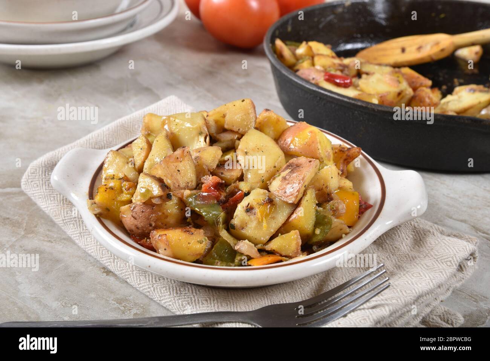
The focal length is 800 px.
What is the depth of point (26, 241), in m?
0.496
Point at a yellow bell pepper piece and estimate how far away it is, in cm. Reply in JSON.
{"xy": [349, 206], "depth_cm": 45.2}
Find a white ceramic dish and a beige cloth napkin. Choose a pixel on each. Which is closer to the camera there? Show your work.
White ceramic dish: pixel (362, 234), depth ≈ 43.2 cm
Beige cloth napkin: pixel (399, 251), depth ≈ 47.5 cm
Compare the depths: 43.2 < 47.5
Answer: white ceramic dish
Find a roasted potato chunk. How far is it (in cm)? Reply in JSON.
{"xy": [152, 216], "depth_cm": 43.2}
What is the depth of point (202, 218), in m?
0.440
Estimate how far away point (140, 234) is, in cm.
43.7
